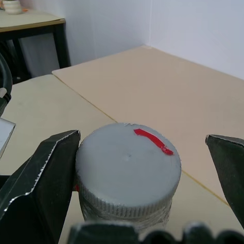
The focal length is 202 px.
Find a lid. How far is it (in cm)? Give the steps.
Location: (128, 164)
Opposite edges: (76, 164), (177, 186)
Apparent size = sqrt((177 - 76)^2 + (186 - 164)^2) = 103 px
True size ≈ 4.1 cm
Distance = focal length * true size / apparent size = 202 * 4.1 / 103 = 8.0 cm
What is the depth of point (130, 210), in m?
0.07
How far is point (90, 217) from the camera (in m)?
0.08
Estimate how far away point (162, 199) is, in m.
0.07
